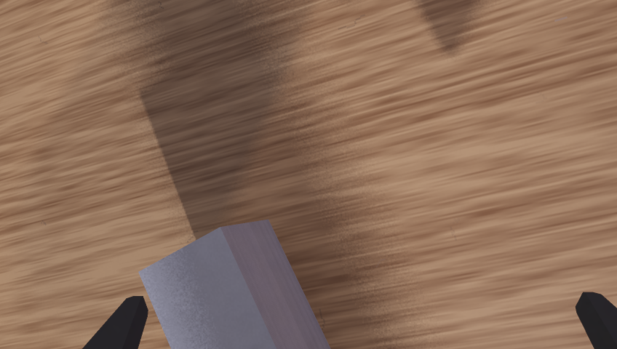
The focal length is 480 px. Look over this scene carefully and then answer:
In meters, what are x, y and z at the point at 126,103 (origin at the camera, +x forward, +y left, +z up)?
(0.197, 0.075, 0.029)

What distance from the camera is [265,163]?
17.9 cm

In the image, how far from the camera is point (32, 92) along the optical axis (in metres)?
0.210

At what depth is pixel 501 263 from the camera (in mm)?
156

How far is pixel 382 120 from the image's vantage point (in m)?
0.168

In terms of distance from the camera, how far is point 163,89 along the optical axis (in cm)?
19.2

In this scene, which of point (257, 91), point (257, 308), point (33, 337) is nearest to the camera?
point (257, 308)

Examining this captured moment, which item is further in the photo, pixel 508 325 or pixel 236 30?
pixel 236 30

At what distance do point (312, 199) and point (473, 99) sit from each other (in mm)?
65

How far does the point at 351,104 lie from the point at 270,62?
0.035m

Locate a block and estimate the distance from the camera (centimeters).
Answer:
[232, 294], 13.8 centimeters

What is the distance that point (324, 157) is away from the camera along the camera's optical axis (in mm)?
173

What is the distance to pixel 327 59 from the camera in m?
0.174

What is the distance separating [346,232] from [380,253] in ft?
0.046

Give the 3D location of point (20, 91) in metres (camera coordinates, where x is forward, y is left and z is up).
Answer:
(0.212, 0.127, 0.037)

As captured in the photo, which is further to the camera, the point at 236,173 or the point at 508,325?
the point at 236,173

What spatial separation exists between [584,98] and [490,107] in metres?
0.028

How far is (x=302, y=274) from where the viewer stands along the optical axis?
174mm
